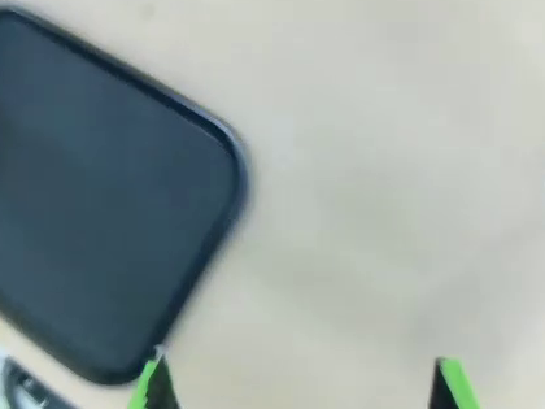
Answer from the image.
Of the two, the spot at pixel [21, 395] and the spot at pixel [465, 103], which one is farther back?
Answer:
the spot at pixel [21, 395]
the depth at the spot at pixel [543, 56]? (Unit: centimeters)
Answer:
roughly 32.3 cm
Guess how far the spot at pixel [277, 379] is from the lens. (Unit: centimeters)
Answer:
roughly 37.9 cm
